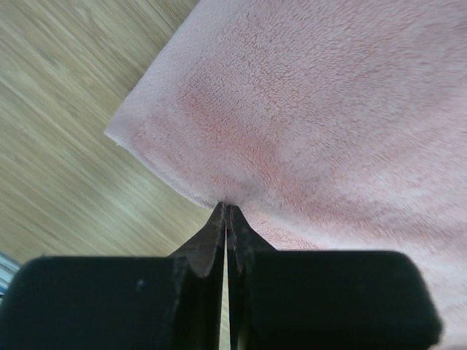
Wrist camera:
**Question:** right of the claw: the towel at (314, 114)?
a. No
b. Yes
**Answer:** b. Yes

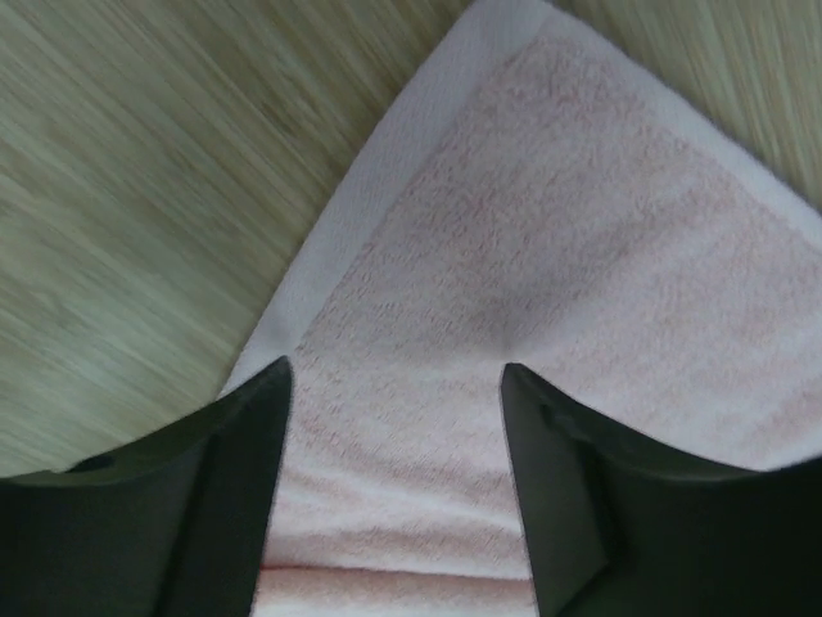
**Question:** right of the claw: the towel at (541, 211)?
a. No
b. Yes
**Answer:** b. Yes

